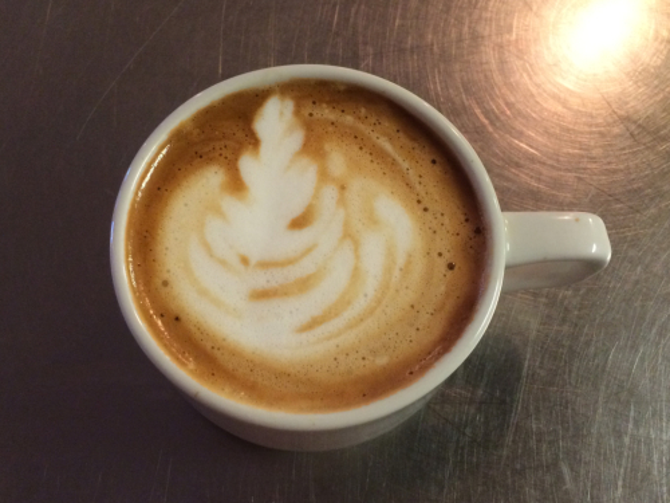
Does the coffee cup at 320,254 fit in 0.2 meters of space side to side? Yes.
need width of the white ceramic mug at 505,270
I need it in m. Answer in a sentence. My estimate is 0.084 meters.
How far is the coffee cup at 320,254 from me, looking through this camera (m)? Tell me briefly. 0.246 meters or so.
